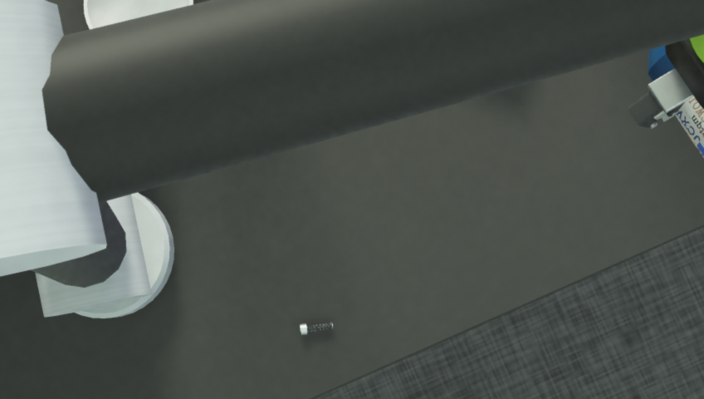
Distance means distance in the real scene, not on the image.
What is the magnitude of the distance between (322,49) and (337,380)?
68.0cm

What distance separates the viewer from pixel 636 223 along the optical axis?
1.18 meters

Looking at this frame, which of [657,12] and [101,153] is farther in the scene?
[657,12]

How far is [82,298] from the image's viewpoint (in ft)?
3.42

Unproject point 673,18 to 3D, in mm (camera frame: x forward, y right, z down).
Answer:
(584, 137, -77)

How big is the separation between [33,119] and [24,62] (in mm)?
21

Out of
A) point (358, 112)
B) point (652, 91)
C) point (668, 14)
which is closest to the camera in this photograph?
point (358, 112)

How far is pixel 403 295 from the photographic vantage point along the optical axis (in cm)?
117.9

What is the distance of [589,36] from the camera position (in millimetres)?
570

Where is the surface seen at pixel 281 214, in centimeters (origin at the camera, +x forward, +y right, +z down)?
(118.5, -6.1, 1.3)

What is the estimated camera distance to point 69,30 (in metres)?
1.20

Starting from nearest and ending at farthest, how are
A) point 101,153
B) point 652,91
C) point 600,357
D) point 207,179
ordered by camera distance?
point 101,153, point 652,91, point 207,179, point 600,357

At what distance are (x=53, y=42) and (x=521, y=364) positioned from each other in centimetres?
137.5

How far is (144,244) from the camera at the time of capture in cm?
115.0

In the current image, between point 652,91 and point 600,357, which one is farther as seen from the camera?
point 600,357

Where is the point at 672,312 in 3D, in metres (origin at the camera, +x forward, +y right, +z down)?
(1.820, 0.426, 0.151)

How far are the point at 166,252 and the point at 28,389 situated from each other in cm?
17.2

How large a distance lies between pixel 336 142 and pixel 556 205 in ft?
0.65

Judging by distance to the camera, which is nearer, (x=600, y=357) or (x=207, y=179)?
(x=207, y=179)

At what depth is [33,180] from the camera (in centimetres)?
48.8

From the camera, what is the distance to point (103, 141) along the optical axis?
1.659 feet

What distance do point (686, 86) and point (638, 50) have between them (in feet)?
0.77

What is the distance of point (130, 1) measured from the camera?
47.11 inches
